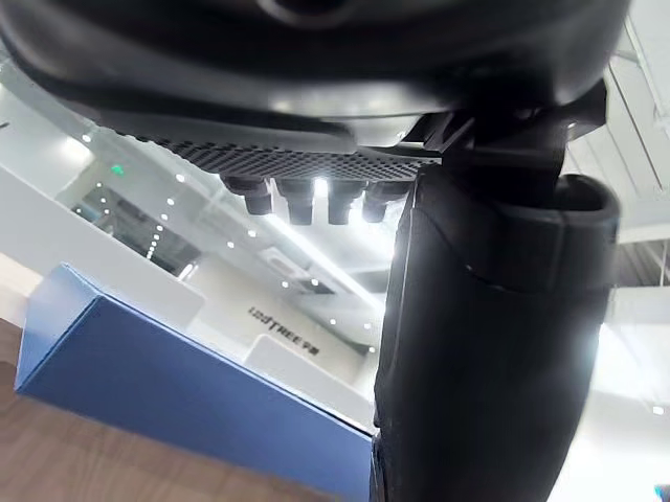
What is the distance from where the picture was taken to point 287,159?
0.09 meters

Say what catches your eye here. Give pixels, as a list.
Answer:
- folder [157,386]

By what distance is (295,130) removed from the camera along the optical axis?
2.16 inches

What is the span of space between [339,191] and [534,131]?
9.3 cm

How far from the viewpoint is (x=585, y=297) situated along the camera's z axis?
44 millimetres

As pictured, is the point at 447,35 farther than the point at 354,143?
No

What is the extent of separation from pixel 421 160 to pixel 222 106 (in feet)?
0.21

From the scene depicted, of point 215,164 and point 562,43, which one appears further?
point 215,164

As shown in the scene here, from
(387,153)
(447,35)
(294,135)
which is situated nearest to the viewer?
(447,35)

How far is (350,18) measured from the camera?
35 millimetres

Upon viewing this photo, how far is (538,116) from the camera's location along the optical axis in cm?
4.8

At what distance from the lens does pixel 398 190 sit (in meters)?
0.14

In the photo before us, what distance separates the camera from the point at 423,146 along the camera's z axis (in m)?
0.09

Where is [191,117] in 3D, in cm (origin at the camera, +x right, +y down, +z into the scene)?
(-2.5, -2.4, 5.0)

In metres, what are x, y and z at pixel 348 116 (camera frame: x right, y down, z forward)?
(0.000, -0.025, 0.052)

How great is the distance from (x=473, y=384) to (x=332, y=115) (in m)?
0.05

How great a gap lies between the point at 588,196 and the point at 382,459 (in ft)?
0.21

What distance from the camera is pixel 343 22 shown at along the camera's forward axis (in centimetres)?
3.5
